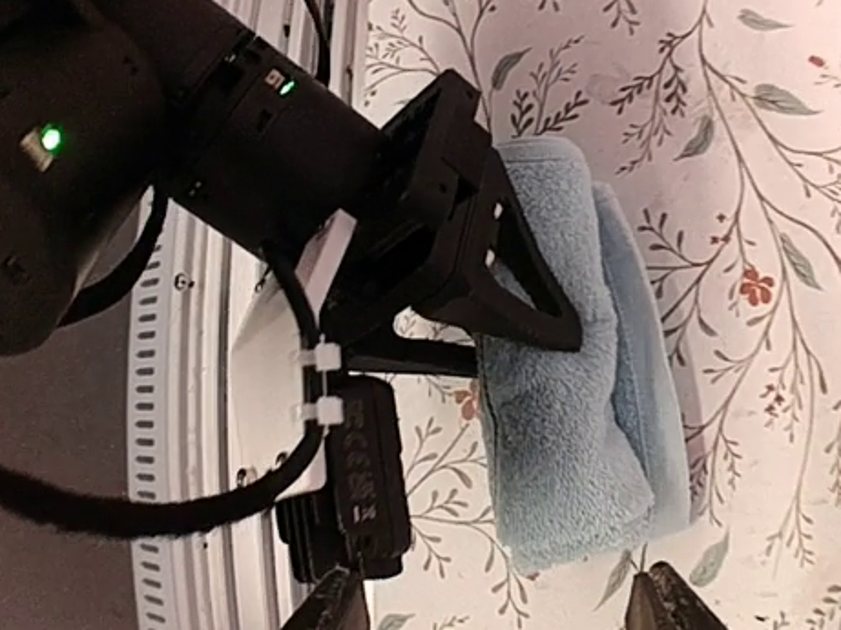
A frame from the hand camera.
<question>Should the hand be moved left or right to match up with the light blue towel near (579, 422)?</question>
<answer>right</answer>
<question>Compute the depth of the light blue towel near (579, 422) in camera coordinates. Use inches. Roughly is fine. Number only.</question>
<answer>8</answer>
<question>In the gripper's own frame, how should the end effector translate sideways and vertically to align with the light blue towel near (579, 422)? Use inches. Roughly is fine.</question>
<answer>right 1, then down 2</answer>
